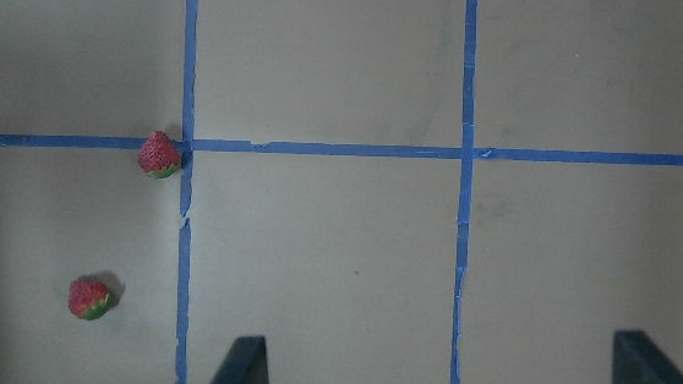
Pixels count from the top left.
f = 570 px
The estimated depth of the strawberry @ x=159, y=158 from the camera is 47.2 cm.
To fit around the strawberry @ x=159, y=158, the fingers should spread 3.1 cm.
